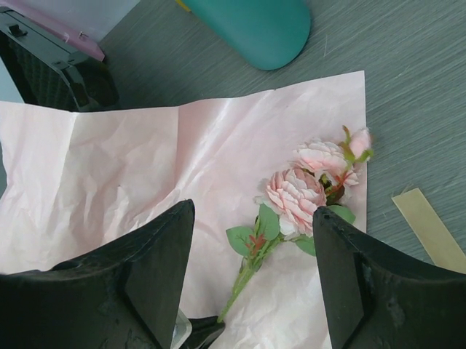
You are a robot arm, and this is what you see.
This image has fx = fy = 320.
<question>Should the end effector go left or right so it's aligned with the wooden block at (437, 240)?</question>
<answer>right</answer>
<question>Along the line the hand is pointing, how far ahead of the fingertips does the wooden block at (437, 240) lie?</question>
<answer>about 0.056 m</answer>
